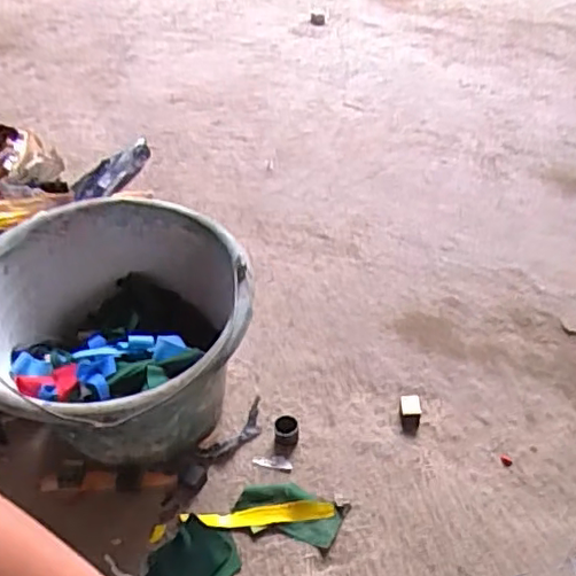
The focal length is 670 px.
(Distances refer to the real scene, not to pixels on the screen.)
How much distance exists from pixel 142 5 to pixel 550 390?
1.096 metres

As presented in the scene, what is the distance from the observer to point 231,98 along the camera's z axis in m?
1.174

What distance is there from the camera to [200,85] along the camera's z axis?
119.1 cm

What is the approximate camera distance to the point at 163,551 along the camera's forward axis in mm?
588

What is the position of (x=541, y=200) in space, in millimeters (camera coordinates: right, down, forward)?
(369, -123, 978)

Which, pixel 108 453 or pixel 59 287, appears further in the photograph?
pixel 59 287

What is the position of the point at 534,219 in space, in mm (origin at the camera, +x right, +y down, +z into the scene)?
(345, -92, 937)

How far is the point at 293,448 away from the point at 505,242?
0.436m

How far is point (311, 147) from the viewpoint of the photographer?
42.38 inches

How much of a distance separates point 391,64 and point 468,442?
0.817 meters

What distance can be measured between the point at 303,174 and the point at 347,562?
609 millimetres

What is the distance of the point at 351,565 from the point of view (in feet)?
1.858

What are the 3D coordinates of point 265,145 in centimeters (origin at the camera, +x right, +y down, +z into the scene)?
(-2.6, -20.1, 107.5)

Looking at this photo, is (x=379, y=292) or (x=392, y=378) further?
(x=379, y=292)

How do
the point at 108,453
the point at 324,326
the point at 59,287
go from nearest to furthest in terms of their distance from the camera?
the point at 108,453 < the point at 59,287 < the point at 324,326

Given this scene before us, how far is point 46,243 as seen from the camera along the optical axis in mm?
694

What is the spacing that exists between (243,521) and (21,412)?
0.691ft

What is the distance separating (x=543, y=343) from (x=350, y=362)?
0.767 ft

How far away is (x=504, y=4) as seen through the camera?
4.899 feet

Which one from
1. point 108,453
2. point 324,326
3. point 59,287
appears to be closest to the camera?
point 108,453

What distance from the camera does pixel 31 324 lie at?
694mm

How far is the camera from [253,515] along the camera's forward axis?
0.603 meters
